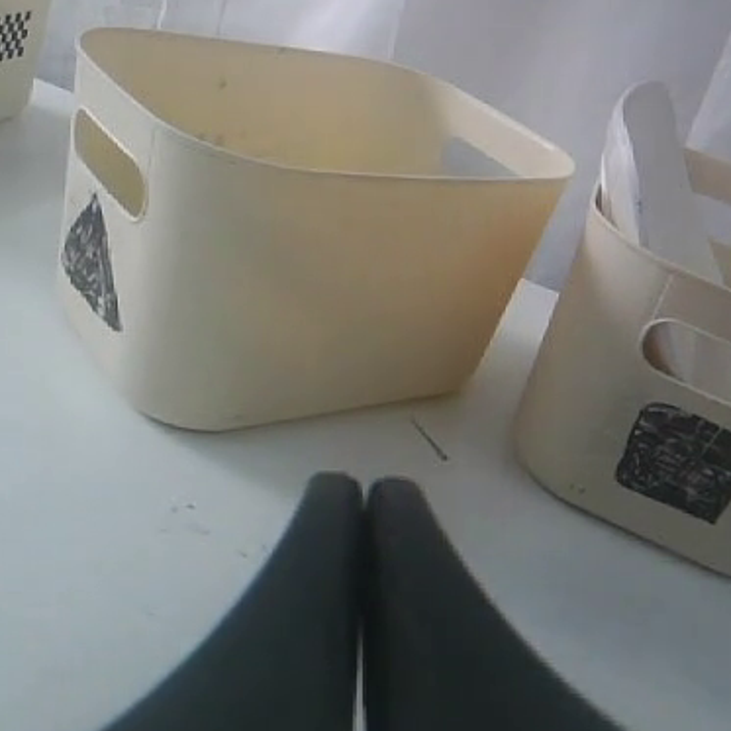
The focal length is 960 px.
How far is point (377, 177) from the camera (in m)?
0.426
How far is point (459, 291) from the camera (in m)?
0.518
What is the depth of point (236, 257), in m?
0.427
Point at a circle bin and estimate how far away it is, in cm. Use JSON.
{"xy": [283, 251], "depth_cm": 42.9}
